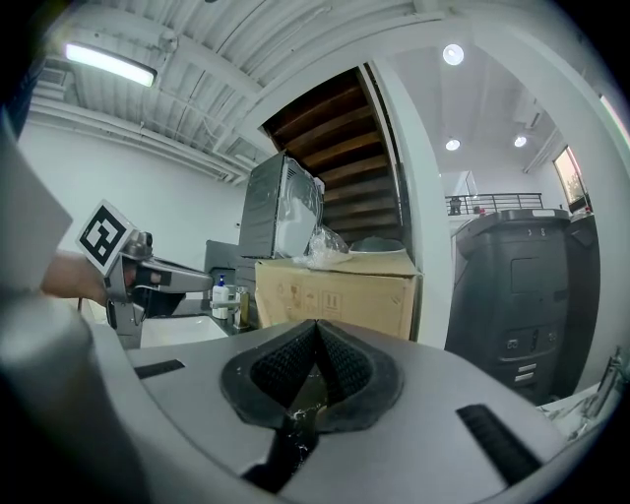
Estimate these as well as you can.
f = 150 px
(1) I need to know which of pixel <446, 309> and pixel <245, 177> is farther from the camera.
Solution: The farther one is pixel <245, 177>.
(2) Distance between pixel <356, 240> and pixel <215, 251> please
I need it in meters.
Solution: ~2.26 metres
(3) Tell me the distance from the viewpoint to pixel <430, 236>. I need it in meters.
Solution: Around 0.42 metres.
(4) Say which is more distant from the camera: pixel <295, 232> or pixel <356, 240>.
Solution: Farther: pixel <356, 240>
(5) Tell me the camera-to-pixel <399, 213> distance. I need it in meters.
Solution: The camera is 1.79 metres from pixel <399, 213>.
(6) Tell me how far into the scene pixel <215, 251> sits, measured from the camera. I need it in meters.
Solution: Close to 2.08 metres.
